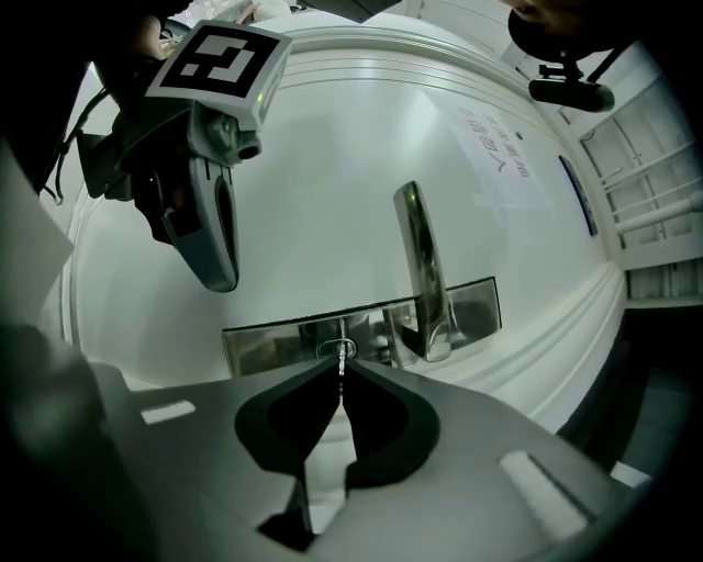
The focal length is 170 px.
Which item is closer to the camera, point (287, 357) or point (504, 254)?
point (287, 357)

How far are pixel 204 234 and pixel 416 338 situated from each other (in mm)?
168

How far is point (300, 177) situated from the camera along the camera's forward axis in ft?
0.60

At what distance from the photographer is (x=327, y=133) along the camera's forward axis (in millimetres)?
192

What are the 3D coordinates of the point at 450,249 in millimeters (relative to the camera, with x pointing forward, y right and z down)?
(178, 119, -33)

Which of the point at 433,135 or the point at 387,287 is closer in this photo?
the point at 387,287

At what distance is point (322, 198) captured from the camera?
0.590 ft

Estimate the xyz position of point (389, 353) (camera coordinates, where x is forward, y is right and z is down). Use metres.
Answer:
(0.147, 0.037, 0.073)

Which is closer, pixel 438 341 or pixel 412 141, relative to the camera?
pixel 438 341

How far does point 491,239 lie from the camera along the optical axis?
0.18 m

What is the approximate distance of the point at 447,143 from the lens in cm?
19.7

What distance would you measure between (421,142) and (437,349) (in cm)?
27.2

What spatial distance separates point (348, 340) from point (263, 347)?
0.285 feet

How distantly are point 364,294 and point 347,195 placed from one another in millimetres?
115

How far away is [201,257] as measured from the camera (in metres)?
0.09

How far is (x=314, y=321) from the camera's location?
159 mm

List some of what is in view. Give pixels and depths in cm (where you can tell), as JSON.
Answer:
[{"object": "shiny metal lock plate", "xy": [264, 341], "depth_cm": 14.9}, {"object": "small silver key", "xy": [343, 358]}]

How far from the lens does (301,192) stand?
0.18 metres
